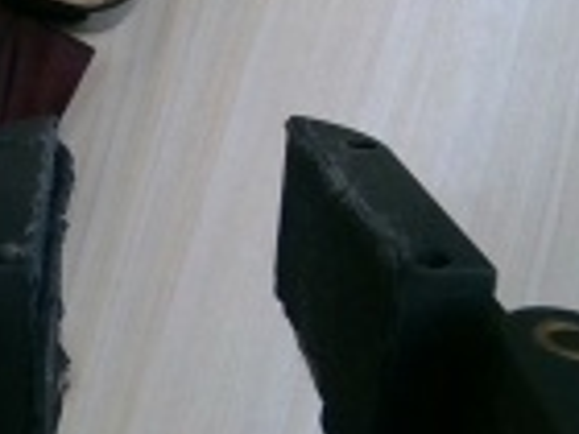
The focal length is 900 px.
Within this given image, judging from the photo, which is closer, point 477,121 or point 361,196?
point 361,196

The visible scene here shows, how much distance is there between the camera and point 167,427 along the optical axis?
272 mm

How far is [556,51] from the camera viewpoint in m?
0.310

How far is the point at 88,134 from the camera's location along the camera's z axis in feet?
0.884

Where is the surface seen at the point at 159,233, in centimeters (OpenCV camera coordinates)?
(-4.0, 0.5, 27.4)

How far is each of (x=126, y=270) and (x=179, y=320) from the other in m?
0.022

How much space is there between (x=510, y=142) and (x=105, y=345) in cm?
14.3

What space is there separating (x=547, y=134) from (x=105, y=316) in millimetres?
152

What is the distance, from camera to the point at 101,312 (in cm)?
26.9

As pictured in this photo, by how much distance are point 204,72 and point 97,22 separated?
1.52 inches

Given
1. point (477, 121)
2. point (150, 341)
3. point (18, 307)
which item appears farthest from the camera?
point (477, 121)

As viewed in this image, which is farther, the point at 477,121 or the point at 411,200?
the point at 477,121

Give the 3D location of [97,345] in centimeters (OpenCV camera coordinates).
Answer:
(-5.8, 3.9, 26.8)

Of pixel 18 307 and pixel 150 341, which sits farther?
pixel 150 341

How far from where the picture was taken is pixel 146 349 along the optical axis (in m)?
0.272

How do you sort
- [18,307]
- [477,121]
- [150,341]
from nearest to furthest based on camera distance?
[18,307] < [150,341] < [477,121]

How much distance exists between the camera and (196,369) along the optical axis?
0.275 metres

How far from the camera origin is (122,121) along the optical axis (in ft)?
0.894

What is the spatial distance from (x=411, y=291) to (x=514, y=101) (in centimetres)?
23.8

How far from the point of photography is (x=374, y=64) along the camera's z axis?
29.4 cm

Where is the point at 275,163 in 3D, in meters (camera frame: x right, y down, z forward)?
(-0.005, -0.017, 0.284)

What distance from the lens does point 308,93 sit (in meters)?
0.288

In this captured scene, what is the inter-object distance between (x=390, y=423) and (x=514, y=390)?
0.044 feet
